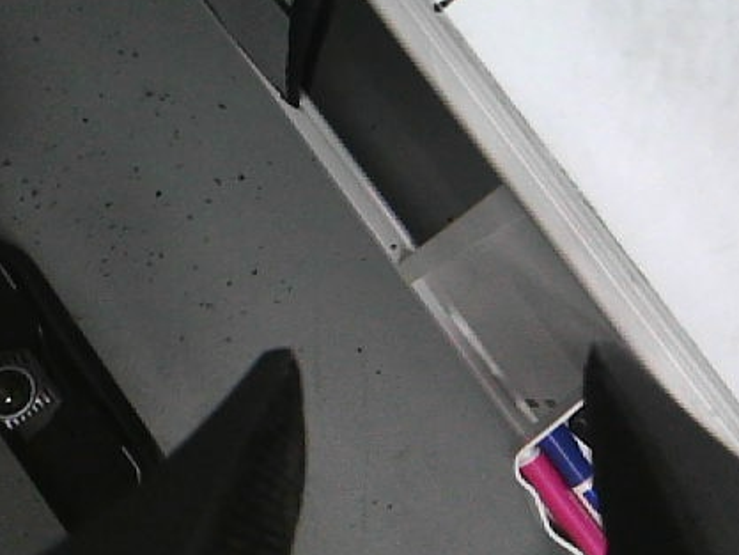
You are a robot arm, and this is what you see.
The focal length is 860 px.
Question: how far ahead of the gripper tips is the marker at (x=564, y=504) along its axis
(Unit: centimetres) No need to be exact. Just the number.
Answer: 25

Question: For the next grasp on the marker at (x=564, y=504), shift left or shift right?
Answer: right

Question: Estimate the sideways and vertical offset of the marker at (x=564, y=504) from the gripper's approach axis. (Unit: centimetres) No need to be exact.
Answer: right: 6, down: 23

